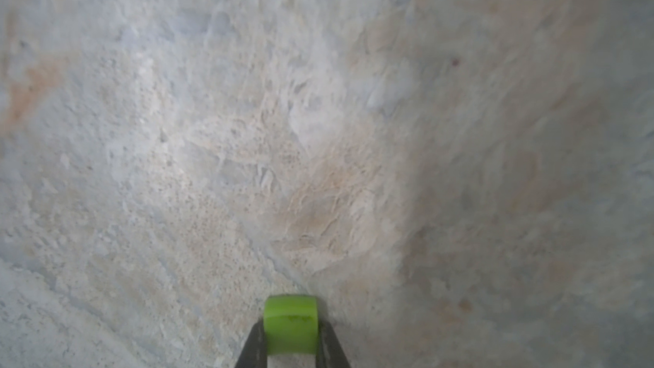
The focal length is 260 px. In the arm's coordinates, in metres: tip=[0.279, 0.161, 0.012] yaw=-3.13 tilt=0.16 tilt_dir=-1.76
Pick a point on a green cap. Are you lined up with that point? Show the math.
Green cap: at (291, 314)
Where the gripper would land: (291, 333)
Offset right in the image ≈ 0.000 m
Offset up in the image ≈ 0.012 m
Image right, in the arm's axes = (cos(yaw), sin(yaw)) = (cos(-3.13), sin(-3.13)) = (-1.000, -0.012)
Image up, in the arm's axes = (-sin(yaw), cos(yaw)) = (0.012, -1.000)
Move = offset right · image right + offset up · image up = 0.000 · (-1.000, -0.012) + 0.012 · (0.012, -1.000) = (0.000, -0.012) m
Target = tip + move = (0.279, 0.161) + (0.000, -0.012) = (0.279, 0.149) m
Length of the move = √(0.000² + (-0.012)²) = 0.012 m
Lined up (within 0.02 m)? 0.012 < 0.02, so yes
